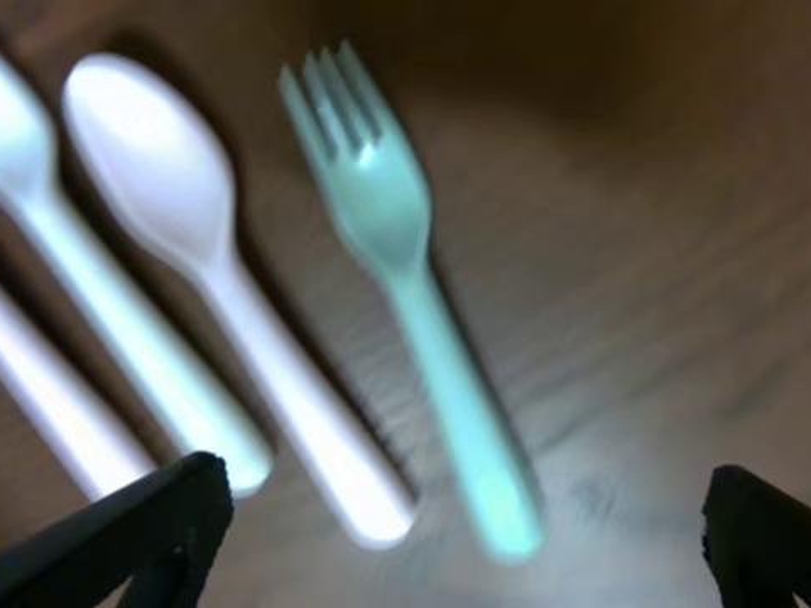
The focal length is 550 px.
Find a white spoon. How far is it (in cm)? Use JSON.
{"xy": [151, 151], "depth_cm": 14.4}
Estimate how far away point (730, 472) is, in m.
0.089
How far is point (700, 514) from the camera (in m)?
0.179
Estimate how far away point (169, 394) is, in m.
0.168
